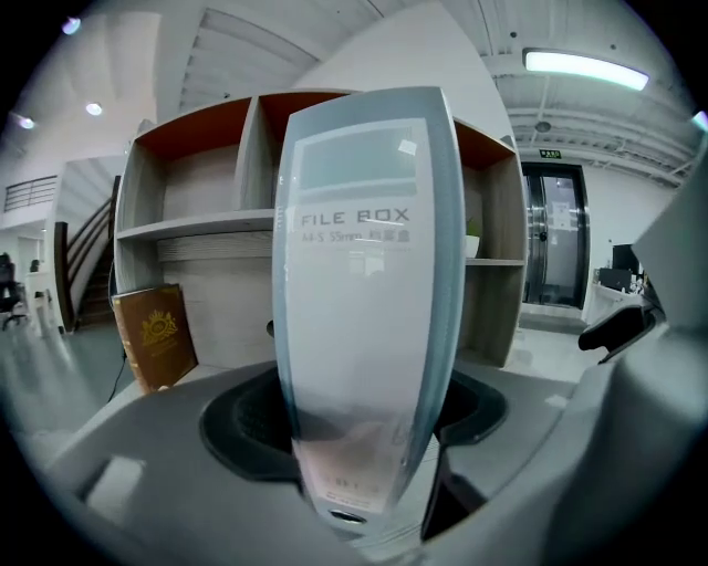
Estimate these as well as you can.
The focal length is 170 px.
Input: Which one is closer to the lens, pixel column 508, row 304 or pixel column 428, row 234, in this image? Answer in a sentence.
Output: The nearer to the camera, of pixel column 508, row 304 and pixel column 428, row 234, is pixel column 428, row 234.
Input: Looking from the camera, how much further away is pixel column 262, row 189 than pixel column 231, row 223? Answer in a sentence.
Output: Behind pixel column 231, row 223, at a greater camera distance, sits pixel column 262, row 189, by 4.6 centimetres.
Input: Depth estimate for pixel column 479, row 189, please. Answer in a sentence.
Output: The estimated depth of pixel column 479, row 189 from the camera is 38.6 centimetres.
